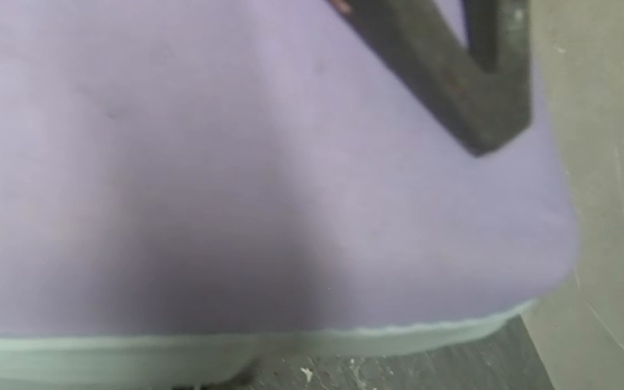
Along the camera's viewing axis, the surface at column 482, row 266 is 9.8 centimetres out.
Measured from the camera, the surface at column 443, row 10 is 9.3 centimetres away.
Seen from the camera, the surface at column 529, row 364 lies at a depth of 54.8 centimetres.
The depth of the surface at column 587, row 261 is 53.8 centimetres.
